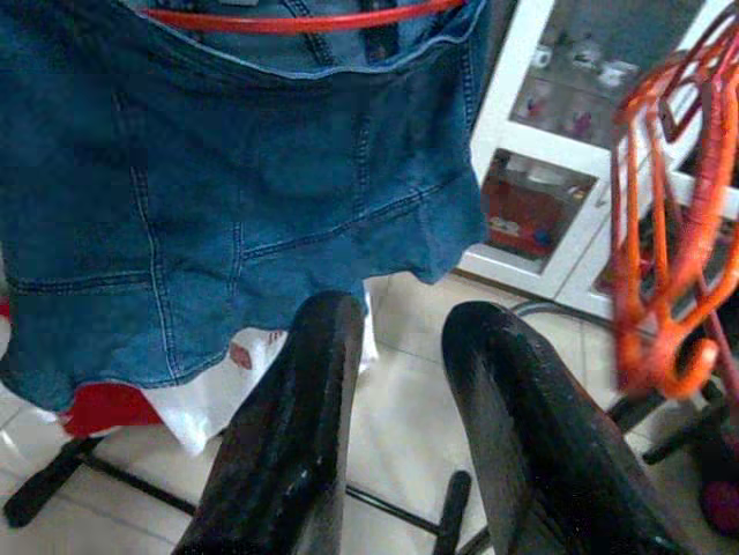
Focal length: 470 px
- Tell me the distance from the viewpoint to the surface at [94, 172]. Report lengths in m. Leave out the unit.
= 0.293
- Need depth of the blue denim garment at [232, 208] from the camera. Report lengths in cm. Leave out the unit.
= 36.4
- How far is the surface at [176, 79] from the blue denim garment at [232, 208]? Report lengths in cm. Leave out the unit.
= 11.5
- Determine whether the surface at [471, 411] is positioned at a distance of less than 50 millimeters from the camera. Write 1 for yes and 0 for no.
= 0
